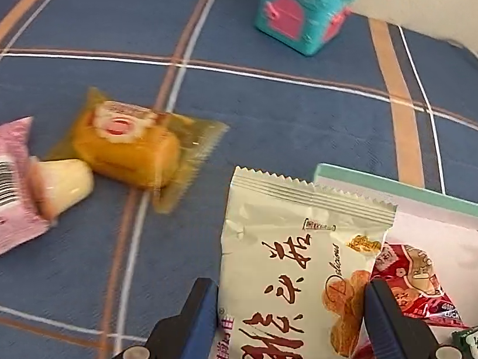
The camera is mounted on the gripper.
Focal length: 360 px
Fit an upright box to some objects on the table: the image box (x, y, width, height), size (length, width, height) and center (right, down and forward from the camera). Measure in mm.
1. yellow wrapped cake: [47, 88, 180, 125], [102, 68, 46], [-72, -25, 235] mm

